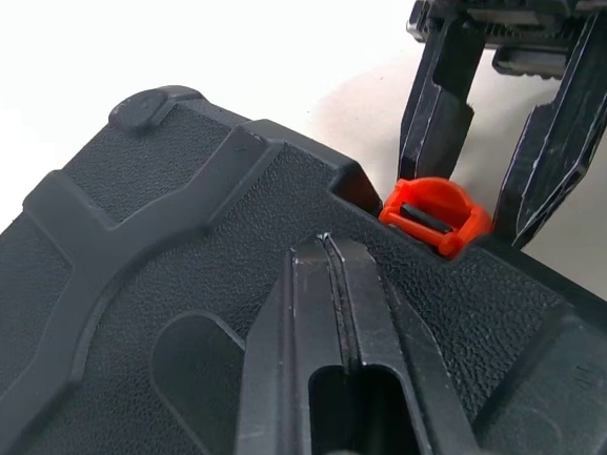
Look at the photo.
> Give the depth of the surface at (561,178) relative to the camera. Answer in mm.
107 mm
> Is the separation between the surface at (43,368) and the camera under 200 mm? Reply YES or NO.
YES
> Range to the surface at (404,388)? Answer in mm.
57 mm
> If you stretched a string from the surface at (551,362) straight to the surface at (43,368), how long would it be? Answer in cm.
13.2 cm
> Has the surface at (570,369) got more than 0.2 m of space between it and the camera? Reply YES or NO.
NO
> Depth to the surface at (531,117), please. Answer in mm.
114 mm
